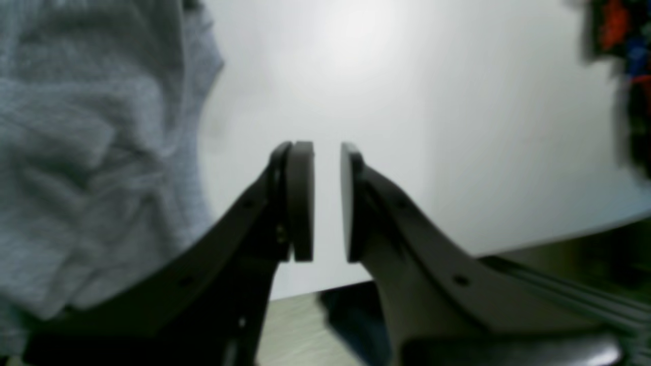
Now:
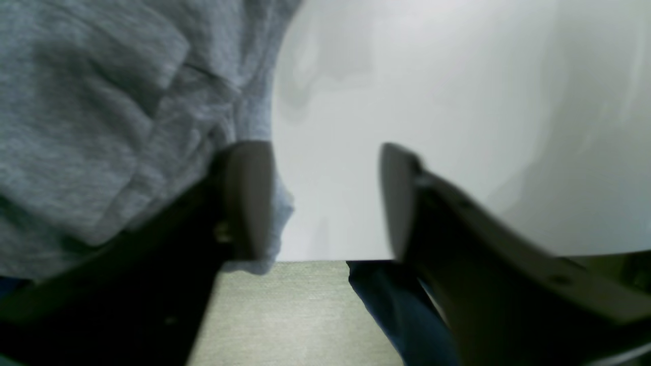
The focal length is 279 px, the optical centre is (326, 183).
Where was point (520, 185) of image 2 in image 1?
[429, 198]
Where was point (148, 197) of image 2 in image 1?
[89, 268]
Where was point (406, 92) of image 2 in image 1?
[314, 138]
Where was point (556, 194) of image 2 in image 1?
[461, 200]
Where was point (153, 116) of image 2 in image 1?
[86, 193]
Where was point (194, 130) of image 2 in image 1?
[128, 199]
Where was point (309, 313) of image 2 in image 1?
out of view
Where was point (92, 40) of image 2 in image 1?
[25, 139]
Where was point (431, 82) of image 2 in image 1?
[332, 128]
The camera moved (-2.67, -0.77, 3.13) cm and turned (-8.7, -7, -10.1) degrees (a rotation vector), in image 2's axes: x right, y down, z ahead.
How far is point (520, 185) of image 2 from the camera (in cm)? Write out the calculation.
Same point in image 1: (429, 198)
Lens distortion: small
With the camera's turn undone = (429, 198) rotated by (8.7, 7, 10.1) degrees = (469, 177)
Parallax in x = 469 - 520 = -51 px
Pixels from centre = 469 - 326 = 143 px
Depth = (focal length * move right - pixels from centre * move ahead) / parallax = (279 * (-2.67) - 143 * 3.13) / (-51) = (-744.93 - 447.59) / (-51) = -1192.52 / (-51) = 23.4 cm
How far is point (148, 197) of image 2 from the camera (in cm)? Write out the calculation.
Same point in image 1: (89, 268)
Lens distortion: small
With the camera's turn undone = (89, 268) rotated by (8.7, 7, 10.1) degrees = (140, 183)
Parallax in y = 183 - 197 = -14 px
Pixels from centre = 183 - 183 = 0 px
Depth = (focal length * move down - pixels from centre * move ahead) / parallax = (279 * (-0.77) - 0 * 3.13) / (-14) = (-214.83 - 0) / (-14) = -214.83 / (-14) = 15.3 cm
